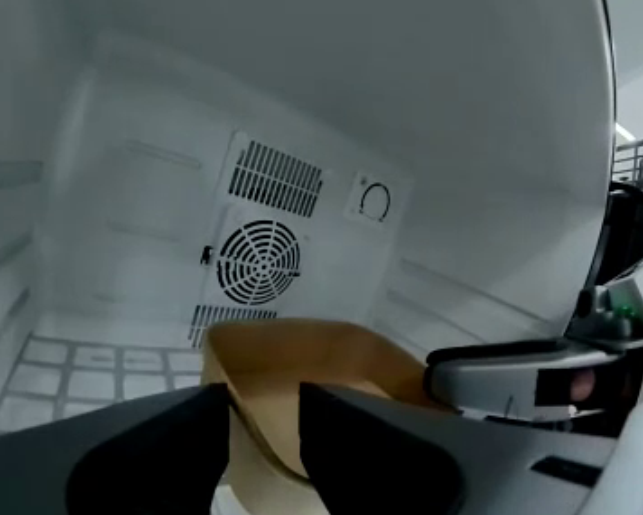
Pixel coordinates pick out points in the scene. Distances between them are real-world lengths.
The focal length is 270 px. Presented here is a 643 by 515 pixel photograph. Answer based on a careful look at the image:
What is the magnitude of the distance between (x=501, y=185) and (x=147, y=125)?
11.86 inches

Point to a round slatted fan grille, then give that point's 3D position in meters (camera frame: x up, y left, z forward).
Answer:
(260, 262), at (-0.005, 0.051, 0.228)

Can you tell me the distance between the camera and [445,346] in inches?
10.90

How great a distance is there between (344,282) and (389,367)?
141 millimetres

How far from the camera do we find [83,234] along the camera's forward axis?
146 millimetres

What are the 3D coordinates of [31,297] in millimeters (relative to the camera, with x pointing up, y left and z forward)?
(-29, 188, 116)

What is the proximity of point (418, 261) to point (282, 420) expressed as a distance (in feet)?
0.78

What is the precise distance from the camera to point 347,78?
15.2cm

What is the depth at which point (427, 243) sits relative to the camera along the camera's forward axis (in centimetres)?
31.1

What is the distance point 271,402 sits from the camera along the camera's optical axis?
14.3cm

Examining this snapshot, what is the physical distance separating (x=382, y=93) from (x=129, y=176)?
180 millimetres

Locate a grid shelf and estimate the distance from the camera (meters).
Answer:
[85, 371], 0.131 meters

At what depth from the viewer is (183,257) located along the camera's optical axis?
19.9cm

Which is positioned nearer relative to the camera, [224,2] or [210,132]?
[224,2]

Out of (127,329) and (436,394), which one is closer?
(436,394)

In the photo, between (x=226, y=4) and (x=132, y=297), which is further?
(x=132, y=297)

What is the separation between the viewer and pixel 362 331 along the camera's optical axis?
0.20 meters

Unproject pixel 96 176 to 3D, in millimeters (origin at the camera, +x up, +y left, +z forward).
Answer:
(56, 150, 141)

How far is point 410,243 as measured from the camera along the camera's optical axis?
1.070 ft
